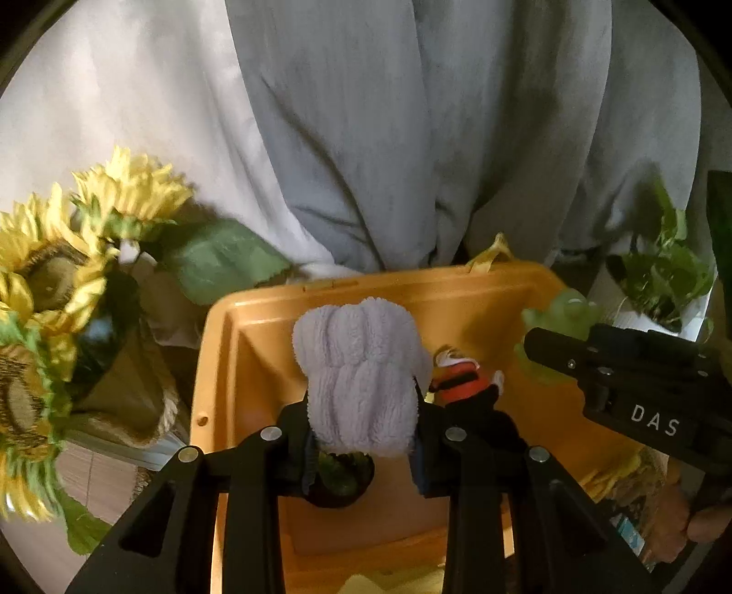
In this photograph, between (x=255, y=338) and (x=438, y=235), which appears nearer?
(x=255, y=338)

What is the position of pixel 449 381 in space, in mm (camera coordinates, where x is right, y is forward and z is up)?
(68, 210, -56)

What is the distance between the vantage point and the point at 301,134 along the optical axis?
0.720ft

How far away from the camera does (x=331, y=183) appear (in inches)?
10.50

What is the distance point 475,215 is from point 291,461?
0.893ft

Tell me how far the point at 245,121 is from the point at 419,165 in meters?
0.173

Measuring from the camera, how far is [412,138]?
17.9 centimetres

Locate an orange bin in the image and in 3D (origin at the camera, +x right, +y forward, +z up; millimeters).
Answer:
[458, 293], at (75, 214, 14)

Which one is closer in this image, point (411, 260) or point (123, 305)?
point (123, 305)

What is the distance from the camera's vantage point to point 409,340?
0.098 metres

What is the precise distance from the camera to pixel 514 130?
18.7 cm

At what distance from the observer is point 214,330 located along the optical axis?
16.1 centimetres

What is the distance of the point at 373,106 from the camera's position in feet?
0.518

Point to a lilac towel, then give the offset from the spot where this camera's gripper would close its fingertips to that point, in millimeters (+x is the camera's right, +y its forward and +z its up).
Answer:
(362, 375), offset (0, -44, 15)

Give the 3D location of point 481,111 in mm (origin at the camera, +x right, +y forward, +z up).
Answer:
(101, 179, 169)

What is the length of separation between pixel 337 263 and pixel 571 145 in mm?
303

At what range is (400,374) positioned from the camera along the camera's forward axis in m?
0.090

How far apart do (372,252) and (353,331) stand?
0.251 meters
